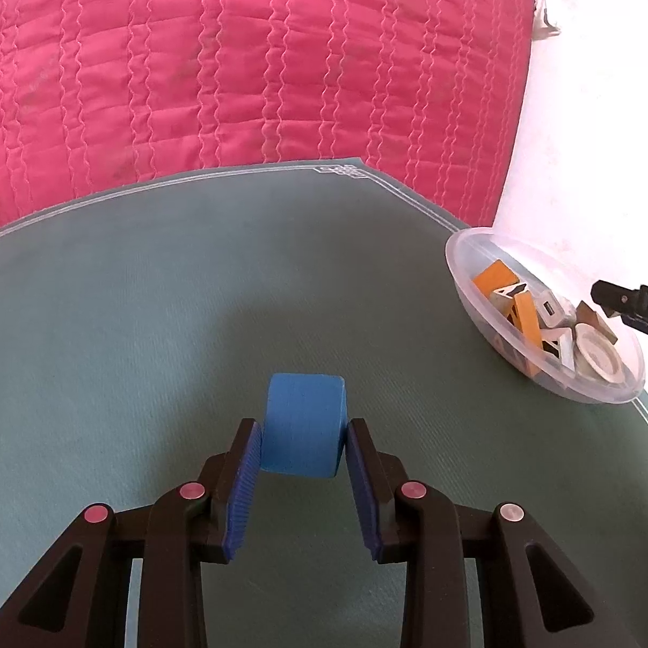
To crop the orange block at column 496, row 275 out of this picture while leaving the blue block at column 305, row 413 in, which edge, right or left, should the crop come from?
right
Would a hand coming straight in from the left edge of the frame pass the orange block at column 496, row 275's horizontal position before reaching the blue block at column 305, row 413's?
no
